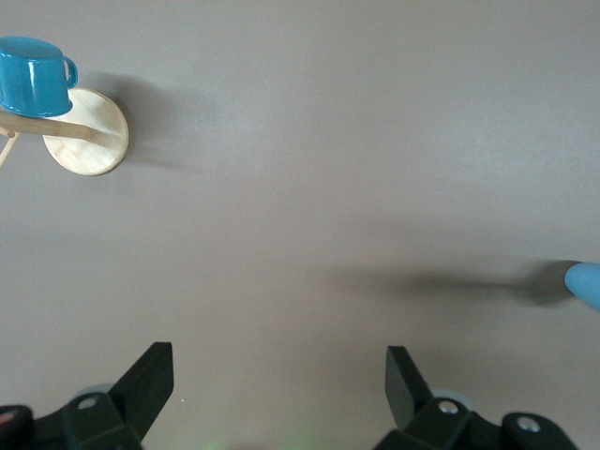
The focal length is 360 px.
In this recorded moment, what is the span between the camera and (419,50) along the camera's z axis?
0.537 m

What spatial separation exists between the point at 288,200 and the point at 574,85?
46.5 centimetres

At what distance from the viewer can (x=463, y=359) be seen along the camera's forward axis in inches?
24.53

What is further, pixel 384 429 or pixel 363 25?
pixel 384 429

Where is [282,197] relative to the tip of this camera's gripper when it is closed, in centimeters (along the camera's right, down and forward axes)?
(-2.2, -11.3, 41.4)

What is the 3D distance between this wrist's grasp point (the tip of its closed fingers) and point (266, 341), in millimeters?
479

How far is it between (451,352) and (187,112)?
0.586m

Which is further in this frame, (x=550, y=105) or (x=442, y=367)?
(x=442, y=367)

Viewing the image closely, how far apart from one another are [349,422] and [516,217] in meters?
0.452

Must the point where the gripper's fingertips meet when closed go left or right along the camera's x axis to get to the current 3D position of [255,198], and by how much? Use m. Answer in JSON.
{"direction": "left", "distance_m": 0.065}

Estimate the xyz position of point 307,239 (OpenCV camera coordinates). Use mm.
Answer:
(7, 17, 590)

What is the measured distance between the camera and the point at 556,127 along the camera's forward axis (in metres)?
0.553

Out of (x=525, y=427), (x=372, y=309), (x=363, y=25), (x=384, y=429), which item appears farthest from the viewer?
(x=384, y=429)

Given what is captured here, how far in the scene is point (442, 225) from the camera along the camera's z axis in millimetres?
583

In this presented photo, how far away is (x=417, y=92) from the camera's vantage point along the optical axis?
1.797ft

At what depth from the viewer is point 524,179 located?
568 mm

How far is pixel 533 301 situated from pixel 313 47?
0.543 m

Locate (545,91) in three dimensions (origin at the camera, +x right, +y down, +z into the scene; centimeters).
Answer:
(36.6, -20.8, 54.5)

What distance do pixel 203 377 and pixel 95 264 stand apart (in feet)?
0.876

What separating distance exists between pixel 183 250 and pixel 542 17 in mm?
650

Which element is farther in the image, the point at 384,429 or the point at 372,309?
the point at 384,429

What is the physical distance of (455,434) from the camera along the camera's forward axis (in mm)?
95

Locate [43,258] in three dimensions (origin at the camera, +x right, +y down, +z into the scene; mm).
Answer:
(-434, 49, 602)

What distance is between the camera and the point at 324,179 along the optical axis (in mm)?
572

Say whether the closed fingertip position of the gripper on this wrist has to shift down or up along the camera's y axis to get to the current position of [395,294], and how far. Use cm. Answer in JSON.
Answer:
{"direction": "down", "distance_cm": 4.7}

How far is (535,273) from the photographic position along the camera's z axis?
1.949ft

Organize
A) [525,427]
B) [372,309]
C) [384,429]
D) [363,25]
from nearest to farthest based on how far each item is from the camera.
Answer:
[525,427] → [363,25] → [372,309] → [384,429]
